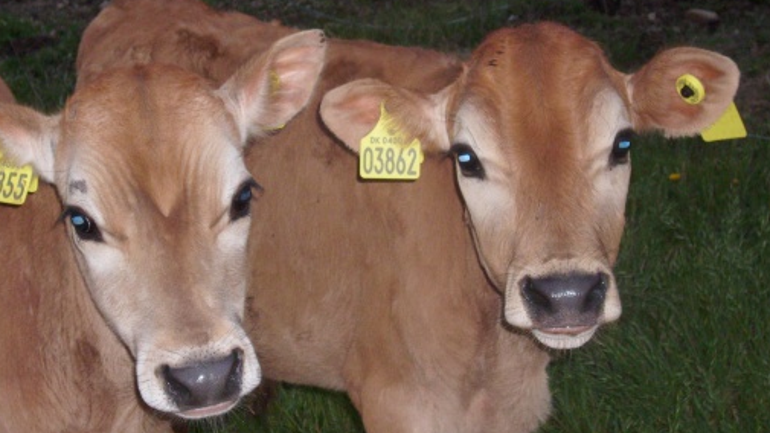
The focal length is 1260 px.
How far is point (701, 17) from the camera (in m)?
8.008
